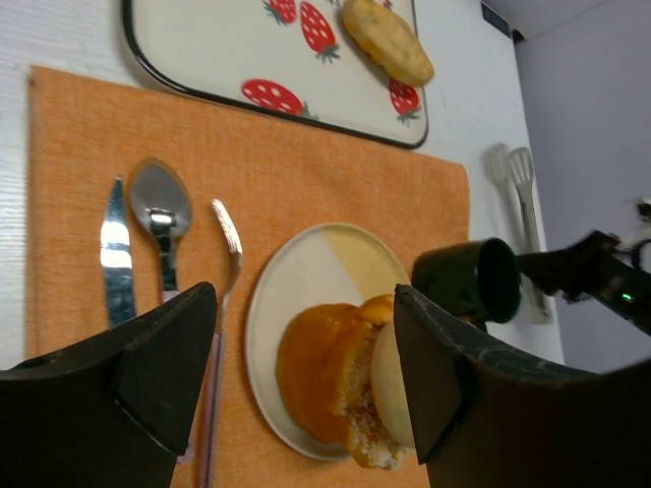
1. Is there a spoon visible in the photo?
Yes, a spoon is visible in the photo.
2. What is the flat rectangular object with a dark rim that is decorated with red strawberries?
A tray
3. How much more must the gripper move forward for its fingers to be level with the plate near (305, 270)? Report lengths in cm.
12.4
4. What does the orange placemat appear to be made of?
The orange placemat appears to be made of fabric.
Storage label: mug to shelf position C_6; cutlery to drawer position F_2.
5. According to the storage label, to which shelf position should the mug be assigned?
The mug should be assigned to shelf position C_6.
